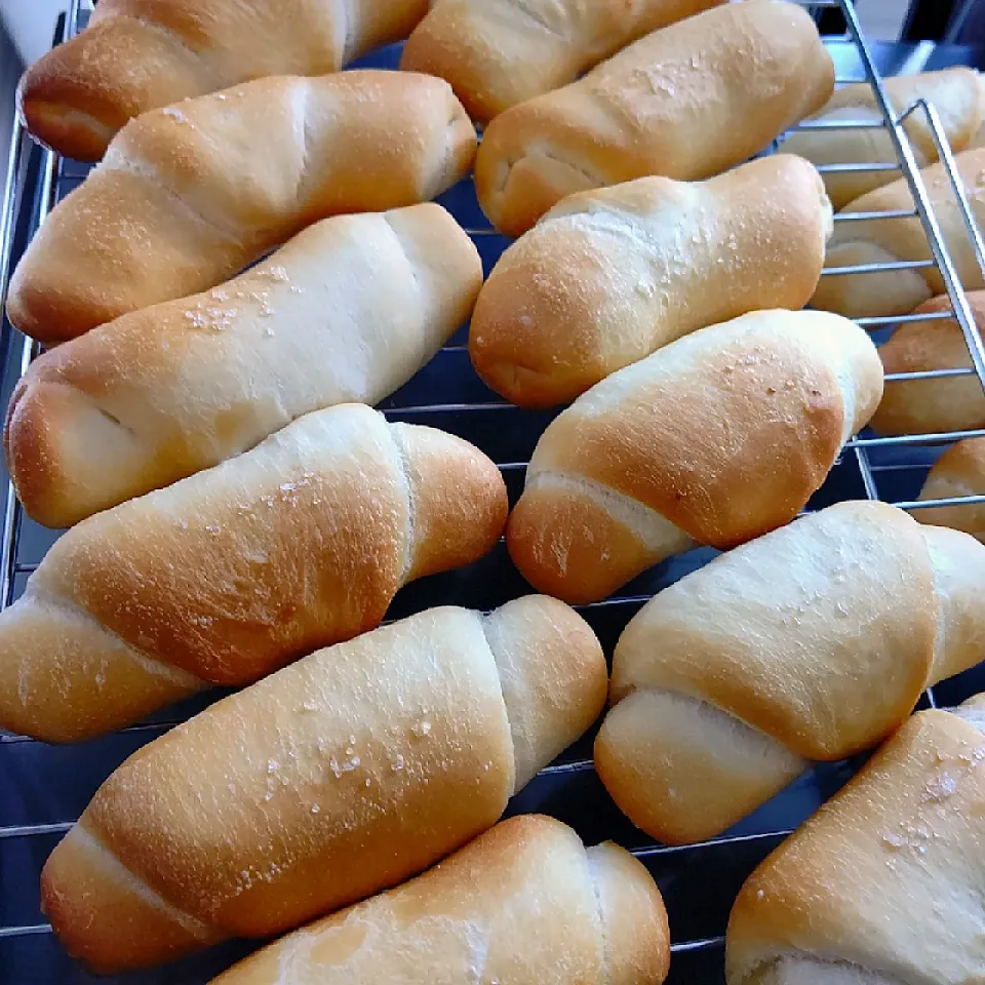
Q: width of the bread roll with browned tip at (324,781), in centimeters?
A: Around 4.8 centimeters.
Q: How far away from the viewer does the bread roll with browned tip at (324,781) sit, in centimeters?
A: Around 27.7 centimeters.
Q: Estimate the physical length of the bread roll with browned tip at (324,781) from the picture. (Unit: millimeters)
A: Around 125 millimeters.
